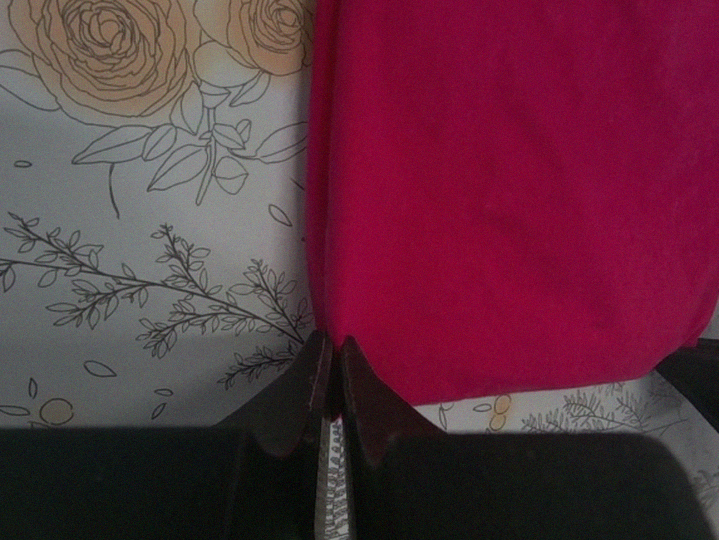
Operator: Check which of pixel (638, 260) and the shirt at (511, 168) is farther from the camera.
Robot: pixel (638, 260)
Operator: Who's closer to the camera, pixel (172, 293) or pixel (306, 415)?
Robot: pixel (306, 415)
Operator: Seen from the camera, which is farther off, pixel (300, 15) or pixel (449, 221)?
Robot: pixel (449, 221)
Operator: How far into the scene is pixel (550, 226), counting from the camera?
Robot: 0.188 meters
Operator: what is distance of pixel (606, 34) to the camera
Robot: 0.184 meters
